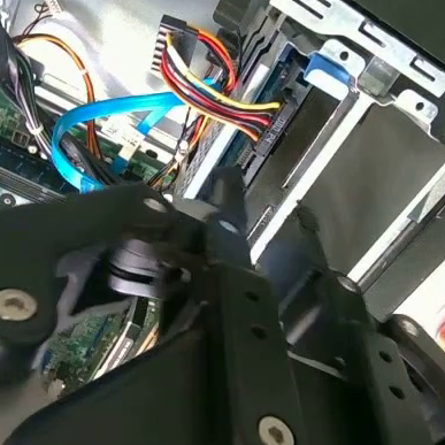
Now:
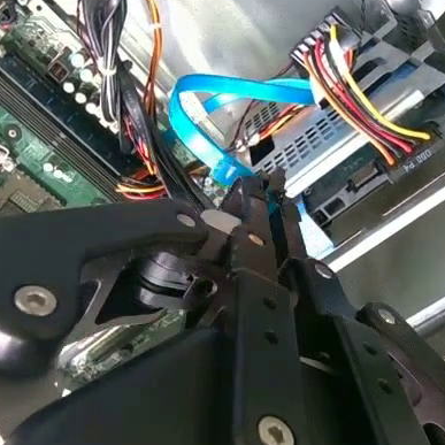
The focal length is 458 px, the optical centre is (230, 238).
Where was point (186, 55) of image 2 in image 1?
[126, 86]
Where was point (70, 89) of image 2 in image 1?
[34, 150]
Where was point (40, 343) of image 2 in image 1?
on the gripper
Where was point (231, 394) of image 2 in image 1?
on the gripper
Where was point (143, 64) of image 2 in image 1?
hidden
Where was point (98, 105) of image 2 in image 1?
hidden
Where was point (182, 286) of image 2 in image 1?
moved
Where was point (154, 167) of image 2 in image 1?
hidden
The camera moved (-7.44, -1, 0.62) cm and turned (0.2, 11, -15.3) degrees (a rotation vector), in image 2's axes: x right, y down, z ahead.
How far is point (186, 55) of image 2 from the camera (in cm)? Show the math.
Same point in image 1: (126, 86)
Lens distortion: small
With the camera's turn undone = (126, 86) rotated by (-0.2, -11, 15.3) degrees = (77, 44)
Disparity in x = 77 - 186 = -109 px
Pixels from centre = 77 - 230 = -153 px
Depth = (focal length × move right - pixels from centre × move ahead) / disparity = (458 × (-7.44) - (-153) × 0.62) / (-109) = (-3407.52 - (-94.86)) / (-109) = -3312.66 / (-109) = 30.4 cm
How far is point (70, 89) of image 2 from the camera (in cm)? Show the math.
Same point in image 1: (34, 150)
Lens distortion: small
With the camera's turn undone = (34, 150) rotated by (-0.2, -11, 15.3) degrees = (-45, 77)
Disparity in x = -45 - 70 = -115 px
Pixels from centre = -45 - 230 = -275 px
Depth = (focal length × move right - pixels from centre × move ahead) / disparity = (458 × (-7.44) - (-275) × 0.62) / (-115) = (-3407.52 - (-170.5)) / (-115) = -3237.02 / (-115) = 28.1 cm
